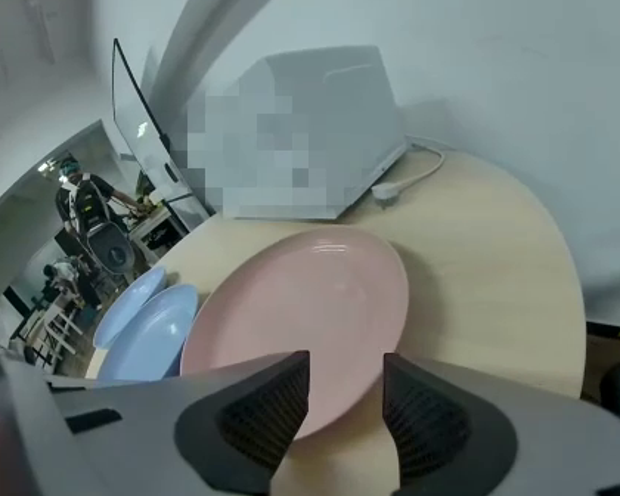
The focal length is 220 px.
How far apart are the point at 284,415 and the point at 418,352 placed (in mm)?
115

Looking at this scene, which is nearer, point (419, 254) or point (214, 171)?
point (419, 254)

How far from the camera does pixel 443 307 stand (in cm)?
16.5

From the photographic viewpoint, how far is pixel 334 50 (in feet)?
0.93

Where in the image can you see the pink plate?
(307,307)

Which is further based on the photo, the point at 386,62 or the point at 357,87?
the point at 386,62

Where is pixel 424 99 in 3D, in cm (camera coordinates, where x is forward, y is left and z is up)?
(45.5, -27.7, 38.1)

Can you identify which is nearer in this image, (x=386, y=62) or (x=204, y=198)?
(x=386, y=62)

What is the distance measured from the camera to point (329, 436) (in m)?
0.13

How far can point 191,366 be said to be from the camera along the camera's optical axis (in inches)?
8.19

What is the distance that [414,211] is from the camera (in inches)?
11.45

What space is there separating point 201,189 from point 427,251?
3.698ft

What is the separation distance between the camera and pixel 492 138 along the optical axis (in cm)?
39.7

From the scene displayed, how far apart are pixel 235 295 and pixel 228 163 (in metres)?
0.29

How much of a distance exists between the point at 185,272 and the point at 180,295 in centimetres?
17.6

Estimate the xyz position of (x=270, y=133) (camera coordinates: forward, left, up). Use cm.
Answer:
(29.7, 5.8, 16.0)

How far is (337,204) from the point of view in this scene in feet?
1.07

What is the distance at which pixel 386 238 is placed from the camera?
274 mm
